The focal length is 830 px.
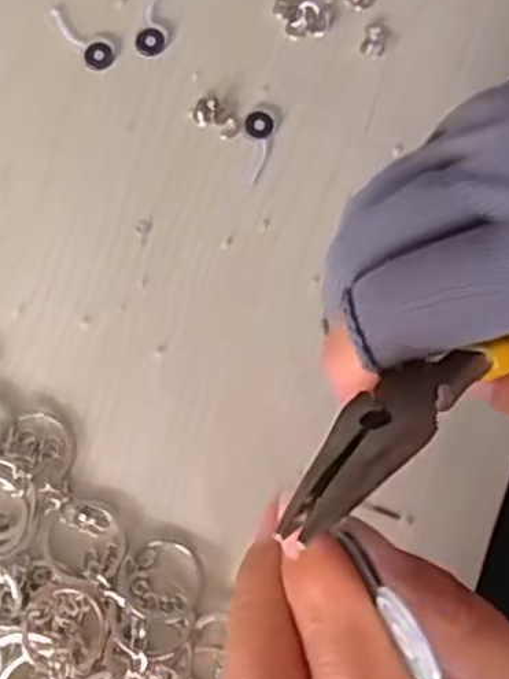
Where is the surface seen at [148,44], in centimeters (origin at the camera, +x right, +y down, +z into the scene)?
(-3.6, -9.8, 27.9)

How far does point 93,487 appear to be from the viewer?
0.244 meters

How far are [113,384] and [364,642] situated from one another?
0.433 ft

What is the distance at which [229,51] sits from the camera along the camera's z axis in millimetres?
279

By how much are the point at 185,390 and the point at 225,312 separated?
27 millimetres

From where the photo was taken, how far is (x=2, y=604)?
231 mm

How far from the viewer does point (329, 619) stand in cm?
14.5

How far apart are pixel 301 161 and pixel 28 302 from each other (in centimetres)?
9.8

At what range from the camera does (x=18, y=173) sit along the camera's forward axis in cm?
26.7

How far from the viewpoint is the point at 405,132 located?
0.277 m

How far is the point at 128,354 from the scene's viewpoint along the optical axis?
0.255 m

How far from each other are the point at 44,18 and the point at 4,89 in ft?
0.092

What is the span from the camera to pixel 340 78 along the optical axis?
278mm

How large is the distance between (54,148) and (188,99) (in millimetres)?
47

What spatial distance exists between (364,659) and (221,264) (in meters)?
0.147

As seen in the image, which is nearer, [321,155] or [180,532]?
[180,532]

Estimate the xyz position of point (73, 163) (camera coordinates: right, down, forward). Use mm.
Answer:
(-60, -57, 269)

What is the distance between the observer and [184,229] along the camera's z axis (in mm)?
265

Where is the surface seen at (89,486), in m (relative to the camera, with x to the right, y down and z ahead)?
(-0.050, 0.044, 0.244)
